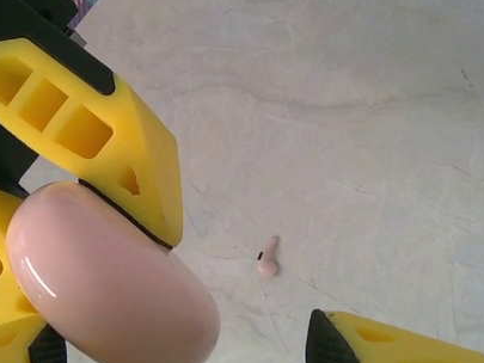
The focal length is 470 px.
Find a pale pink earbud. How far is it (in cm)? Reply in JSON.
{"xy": [268, 265], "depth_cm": 36.5}
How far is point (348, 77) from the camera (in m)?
0.404
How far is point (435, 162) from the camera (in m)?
0.333
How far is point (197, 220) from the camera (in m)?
0.432
